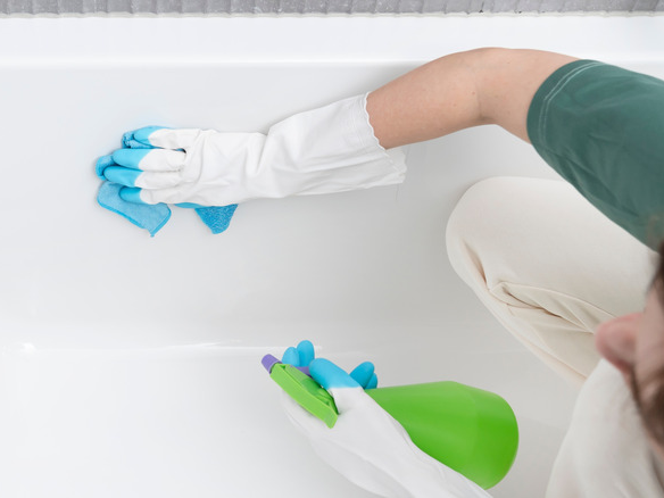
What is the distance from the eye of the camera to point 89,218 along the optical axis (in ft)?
2.91

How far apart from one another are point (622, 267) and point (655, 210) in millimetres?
200

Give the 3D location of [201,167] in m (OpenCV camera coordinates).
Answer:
(-0.14, -0.09, 0.78)

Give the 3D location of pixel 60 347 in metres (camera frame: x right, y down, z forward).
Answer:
(-0.40, 0.15, 1.02)

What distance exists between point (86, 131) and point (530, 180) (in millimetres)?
531

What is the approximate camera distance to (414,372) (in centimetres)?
108

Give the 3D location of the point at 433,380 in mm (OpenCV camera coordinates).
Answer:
(155, 200, 1084)

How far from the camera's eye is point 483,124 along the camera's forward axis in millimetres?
770

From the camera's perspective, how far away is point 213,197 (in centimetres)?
82

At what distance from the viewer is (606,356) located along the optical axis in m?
0.50

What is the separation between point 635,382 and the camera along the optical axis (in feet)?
1.51

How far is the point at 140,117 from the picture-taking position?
0.79 m

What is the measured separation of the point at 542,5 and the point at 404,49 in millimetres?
181

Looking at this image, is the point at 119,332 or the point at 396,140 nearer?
the point at 396,140

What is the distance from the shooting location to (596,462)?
0.61m

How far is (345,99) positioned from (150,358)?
0.51m

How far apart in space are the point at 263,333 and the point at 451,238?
0.34 meters

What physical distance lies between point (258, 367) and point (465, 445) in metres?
0.37

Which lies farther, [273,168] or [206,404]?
[206,404]

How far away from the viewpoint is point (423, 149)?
0.86 m
